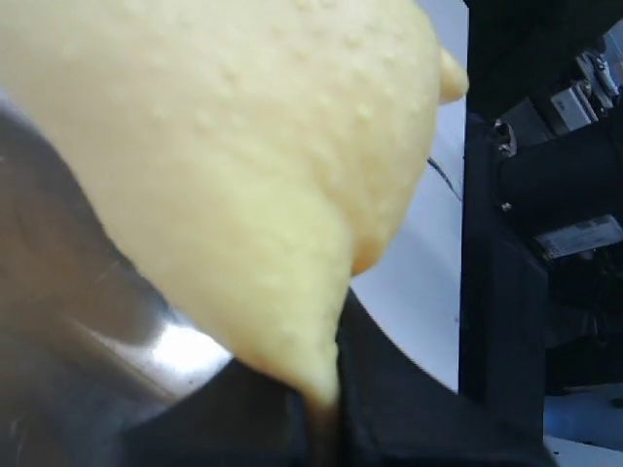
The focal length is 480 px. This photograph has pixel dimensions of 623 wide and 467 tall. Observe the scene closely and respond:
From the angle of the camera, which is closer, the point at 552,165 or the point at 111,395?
the point at 111,395

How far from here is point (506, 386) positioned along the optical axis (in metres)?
0.366

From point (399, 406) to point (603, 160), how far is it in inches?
14.66

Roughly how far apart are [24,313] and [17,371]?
16 mm

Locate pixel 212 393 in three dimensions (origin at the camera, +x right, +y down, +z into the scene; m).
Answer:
(-0.014, 0.026, 0.069)

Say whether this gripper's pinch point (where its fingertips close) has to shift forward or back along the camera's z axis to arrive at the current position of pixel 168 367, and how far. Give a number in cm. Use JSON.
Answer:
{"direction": "forward", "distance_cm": 4.7}

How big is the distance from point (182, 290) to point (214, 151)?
0.074 ft

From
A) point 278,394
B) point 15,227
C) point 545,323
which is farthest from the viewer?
point 545,323

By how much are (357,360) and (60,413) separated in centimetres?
10.3

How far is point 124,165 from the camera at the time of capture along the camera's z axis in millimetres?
72

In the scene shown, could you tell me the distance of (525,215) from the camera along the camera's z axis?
407 mm

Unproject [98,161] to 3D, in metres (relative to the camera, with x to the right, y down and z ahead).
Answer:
(-0.032, -0.008, 0.073)

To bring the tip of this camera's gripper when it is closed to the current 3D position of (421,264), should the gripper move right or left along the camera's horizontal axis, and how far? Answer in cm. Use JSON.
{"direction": "right", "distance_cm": 7.4}

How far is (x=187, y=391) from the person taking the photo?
0.551 ft

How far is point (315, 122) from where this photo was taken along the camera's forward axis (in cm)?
7.9

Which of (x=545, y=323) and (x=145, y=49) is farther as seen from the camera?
(x=545, y=323)

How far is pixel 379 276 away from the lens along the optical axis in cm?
28.2

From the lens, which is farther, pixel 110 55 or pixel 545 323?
pixel 545 323

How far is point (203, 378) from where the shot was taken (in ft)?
0.569

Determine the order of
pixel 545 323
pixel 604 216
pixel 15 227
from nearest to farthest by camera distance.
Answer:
pixel 15 227 → pixel 604 216 → pixel 545 323

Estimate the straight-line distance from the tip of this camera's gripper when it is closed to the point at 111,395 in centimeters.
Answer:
7.4

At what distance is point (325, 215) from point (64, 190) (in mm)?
118

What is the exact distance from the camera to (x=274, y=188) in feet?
0.249

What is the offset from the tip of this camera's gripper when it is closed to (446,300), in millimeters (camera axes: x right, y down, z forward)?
(93, 29, 212)

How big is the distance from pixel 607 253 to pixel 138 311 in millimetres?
458

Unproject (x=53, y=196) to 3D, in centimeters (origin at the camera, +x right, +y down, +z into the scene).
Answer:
(-8.4, -0.5, 15.9)

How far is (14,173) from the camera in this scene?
153 mm
